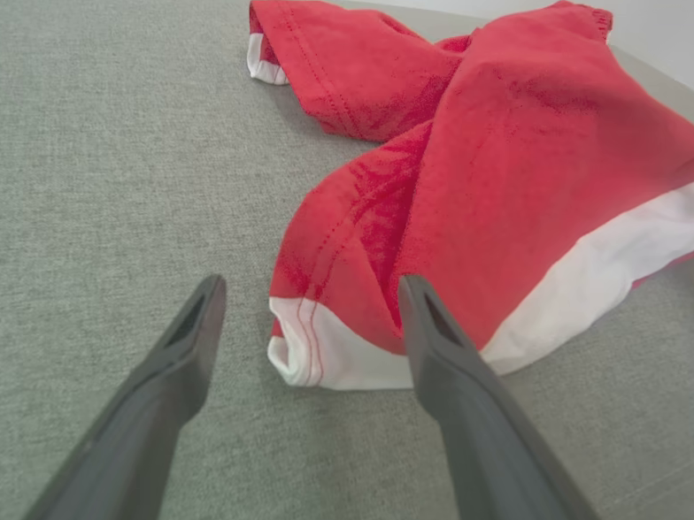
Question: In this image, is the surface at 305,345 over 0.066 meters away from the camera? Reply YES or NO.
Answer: YES

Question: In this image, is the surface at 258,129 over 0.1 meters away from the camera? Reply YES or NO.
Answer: YES

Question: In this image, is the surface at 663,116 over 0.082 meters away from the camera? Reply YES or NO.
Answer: YES

